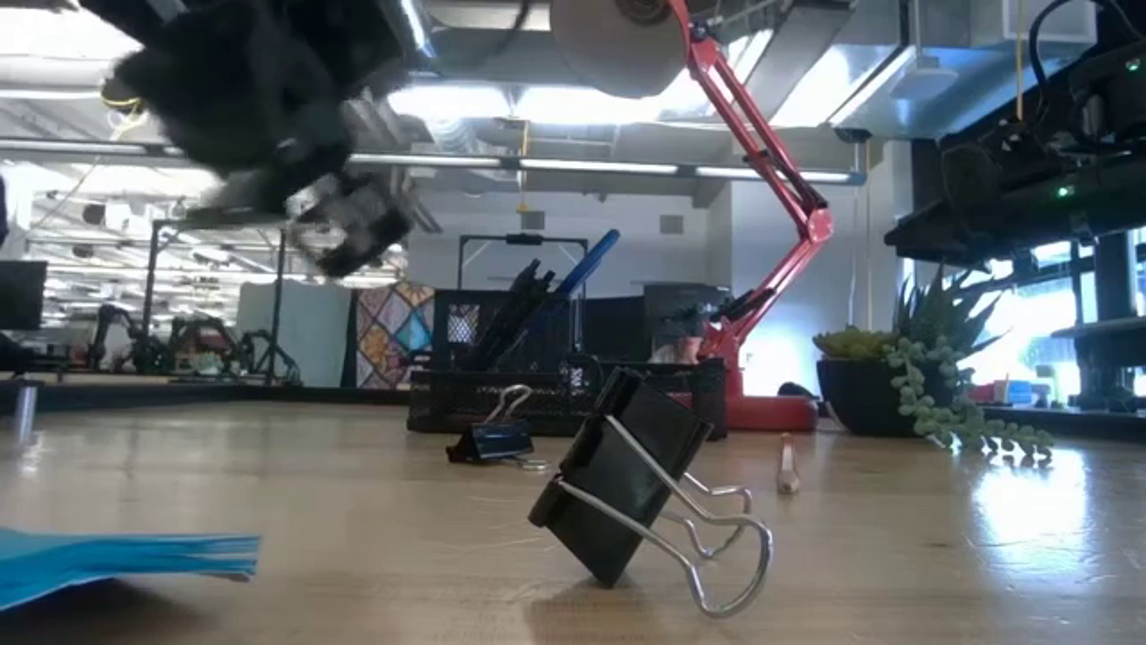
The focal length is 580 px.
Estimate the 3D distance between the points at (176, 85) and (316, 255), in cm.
9.7
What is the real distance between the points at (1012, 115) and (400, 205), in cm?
49.2
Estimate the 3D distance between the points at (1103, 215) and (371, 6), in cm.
51.9
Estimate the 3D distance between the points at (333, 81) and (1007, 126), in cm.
51.0
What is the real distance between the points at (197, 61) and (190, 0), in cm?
13.1
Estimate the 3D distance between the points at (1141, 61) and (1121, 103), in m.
0.029
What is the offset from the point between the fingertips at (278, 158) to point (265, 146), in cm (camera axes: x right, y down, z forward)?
-0.3, -0.4, -0.2
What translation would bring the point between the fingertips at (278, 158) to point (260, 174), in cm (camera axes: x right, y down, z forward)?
-1.1, 0.3, 0.9
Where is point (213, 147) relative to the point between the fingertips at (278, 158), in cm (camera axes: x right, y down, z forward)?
-3.1, -0.8, 1.6
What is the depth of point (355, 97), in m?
0.300
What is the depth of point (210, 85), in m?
0.228
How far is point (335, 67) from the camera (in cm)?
27.7
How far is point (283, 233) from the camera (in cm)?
28.7
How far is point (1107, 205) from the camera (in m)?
0.430
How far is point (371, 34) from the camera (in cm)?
27.1
